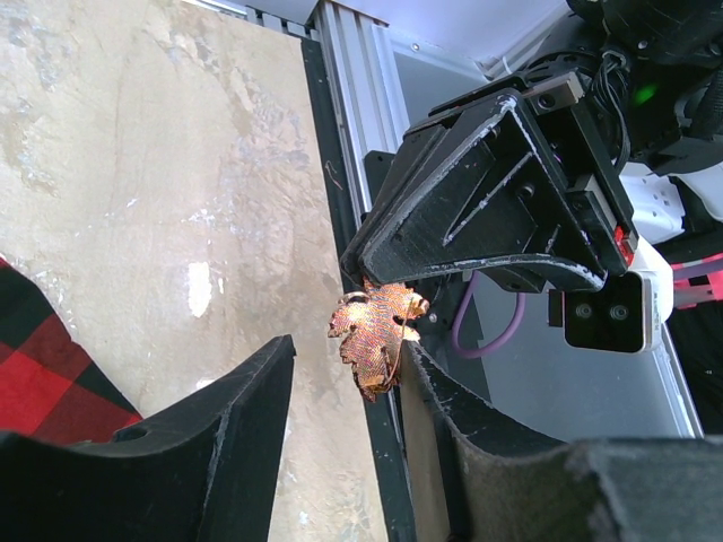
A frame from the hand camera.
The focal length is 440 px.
**Question:** Is the gripper going to be short of the plaid sleeve even after moving 0.073 m in the direction it points?
(A) No (B) Yes
**Answer:** (A)

**Question:** Estimate how far the plaid sleeve sits to the left or right of the gripper tips.
(A) left: 0.18 m (B) right: 0.18 m
**Answer:** (A)

